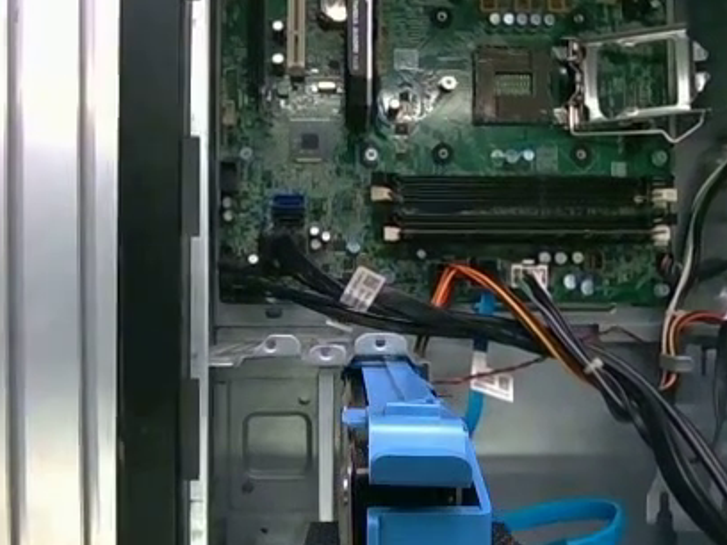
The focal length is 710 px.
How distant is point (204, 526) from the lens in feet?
0.72

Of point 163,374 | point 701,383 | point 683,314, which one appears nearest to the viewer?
point 163,374

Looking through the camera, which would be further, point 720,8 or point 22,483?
point 22,483

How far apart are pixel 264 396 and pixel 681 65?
0.28m

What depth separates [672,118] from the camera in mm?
371

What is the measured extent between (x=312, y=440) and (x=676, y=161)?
0.25 metres

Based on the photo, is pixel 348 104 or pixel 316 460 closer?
pixel 348 104

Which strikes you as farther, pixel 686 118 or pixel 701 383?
pixel 686 118

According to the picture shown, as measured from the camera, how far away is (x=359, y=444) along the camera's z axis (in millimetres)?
122

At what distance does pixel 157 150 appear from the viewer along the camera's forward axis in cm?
21.7

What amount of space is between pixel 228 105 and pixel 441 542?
1.004 feet

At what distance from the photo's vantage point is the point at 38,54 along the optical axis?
39.3 centimetres

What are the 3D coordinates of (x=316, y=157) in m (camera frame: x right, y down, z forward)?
(-0.025, -0.061, 0.376)

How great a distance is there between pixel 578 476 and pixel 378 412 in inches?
11.90

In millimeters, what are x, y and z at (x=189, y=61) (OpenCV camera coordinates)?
(-55, -67, 223)

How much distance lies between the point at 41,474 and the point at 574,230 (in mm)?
315

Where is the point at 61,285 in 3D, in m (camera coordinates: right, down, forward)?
(-0.167, 0.007, 0.387)

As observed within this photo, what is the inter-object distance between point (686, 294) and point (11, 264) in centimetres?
36.6

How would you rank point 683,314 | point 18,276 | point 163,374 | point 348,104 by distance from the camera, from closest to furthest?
point 163,374, point 348,104, point 683,314, point 18,276

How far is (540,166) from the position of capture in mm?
382

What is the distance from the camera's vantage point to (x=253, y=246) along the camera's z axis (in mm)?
371

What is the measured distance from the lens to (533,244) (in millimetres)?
373

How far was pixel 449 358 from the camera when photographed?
13.32 inches
